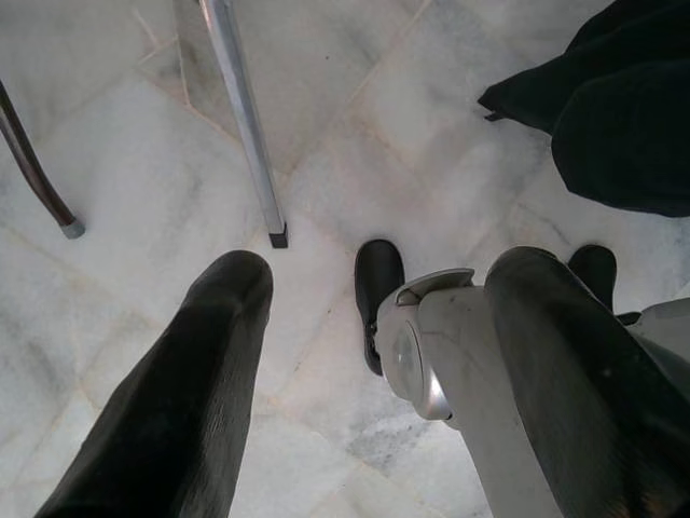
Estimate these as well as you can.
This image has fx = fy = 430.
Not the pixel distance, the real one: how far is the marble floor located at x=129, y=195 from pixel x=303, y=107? Around 27.5cm.
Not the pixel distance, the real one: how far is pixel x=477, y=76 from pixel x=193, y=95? Around 39.5cm.
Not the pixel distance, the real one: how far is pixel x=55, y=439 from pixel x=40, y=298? Around 21.9cm.
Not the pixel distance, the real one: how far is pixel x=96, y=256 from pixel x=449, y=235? Around 50.9cm.
